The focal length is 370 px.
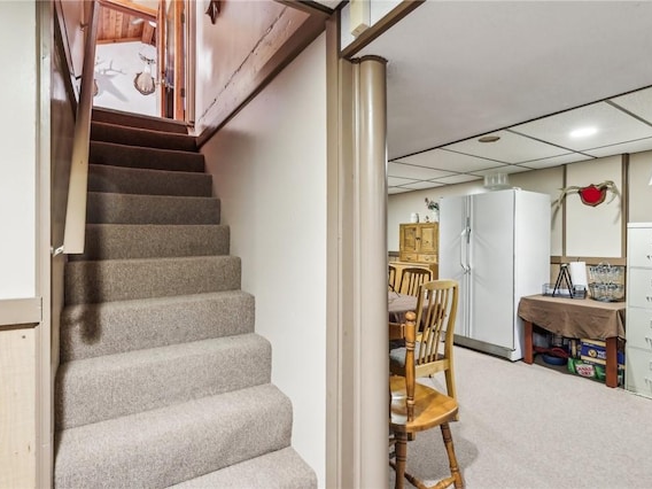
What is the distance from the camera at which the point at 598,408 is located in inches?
109

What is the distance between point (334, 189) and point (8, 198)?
3.11 feet

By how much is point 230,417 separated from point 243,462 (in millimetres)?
202

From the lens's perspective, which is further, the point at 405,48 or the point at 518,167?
the point at 518,167

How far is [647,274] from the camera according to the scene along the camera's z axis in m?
2.97

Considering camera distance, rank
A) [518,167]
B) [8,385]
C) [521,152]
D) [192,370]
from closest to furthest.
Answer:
[8,385], [192,370], [521,152], [518,167]

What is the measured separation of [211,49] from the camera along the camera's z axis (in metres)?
3.34

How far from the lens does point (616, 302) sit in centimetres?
335

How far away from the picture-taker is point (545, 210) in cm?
401

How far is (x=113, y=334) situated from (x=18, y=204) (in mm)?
860

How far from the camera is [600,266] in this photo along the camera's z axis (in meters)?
3.53

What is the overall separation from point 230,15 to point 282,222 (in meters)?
1.99

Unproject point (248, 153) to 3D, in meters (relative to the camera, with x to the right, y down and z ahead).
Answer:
(-0.46, -0.54, 2.21)

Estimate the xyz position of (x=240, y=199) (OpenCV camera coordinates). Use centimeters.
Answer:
(-53, -28, 234)

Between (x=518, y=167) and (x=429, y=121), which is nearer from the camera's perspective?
(x=429, y=121)

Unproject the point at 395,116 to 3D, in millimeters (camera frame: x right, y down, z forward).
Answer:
(392, -722, 2090)

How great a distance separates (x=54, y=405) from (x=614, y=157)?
464 cm

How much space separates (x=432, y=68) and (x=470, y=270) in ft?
10.3

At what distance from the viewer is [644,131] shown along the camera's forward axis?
2.69 meters

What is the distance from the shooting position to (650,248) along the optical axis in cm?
296

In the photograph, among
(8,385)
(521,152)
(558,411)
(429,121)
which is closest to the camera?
(8,385)

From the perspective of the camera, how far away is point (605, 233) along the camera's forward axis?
3.68 metres

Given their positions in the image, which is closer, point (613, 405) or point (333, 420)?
point (333, 420)
